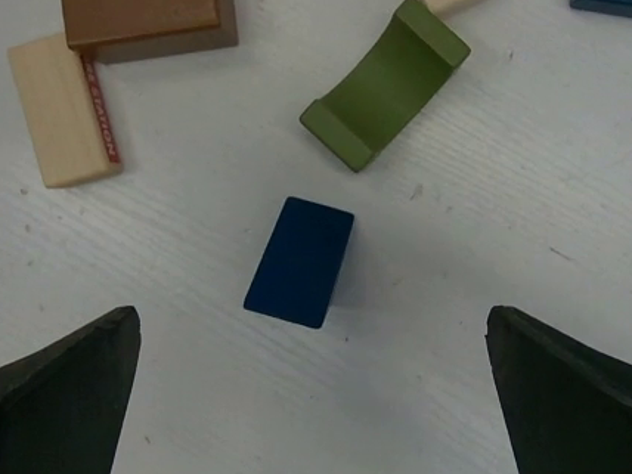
Loading items starting from the right side of the image, is the pale tan block at 59,87 loaded after or before the small blue block at 299,269? Answer in JSON.
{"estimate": "after"}
Two claims: the reddish brown block at 167,3 is to the left of the pale tan block at 59,87, or the reddish brown block at 167,3 is to the right of the pale tan block at 59,87, from the camera's view. Which direction appears in the false claim: right or left? Answer in JSON.
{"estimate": "left"}
If the camera image were flipped horizontally, on which side of the olive green block at 358,118 would the reddish brown block at 167,3 appear, left or right? Answer in JSON.
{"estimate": "right"}
